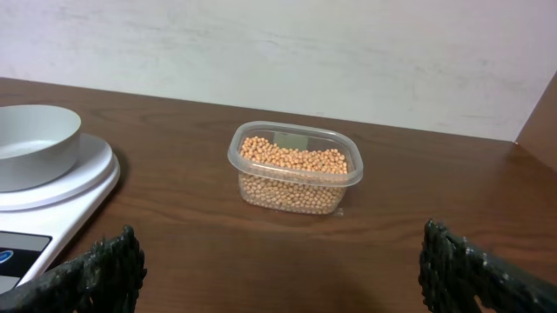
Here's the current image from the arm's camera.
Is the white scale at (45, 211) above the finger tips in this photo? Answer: Yes.
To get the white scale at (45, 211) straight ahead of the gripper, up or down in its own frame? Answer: Go down.
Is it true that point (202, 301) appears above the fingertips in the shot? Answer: No.
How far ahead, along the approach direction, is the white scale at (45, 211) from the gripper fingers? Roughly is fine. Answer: 16 centimetres more.
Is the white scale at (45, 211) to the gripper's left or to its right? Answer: Left, that's it.
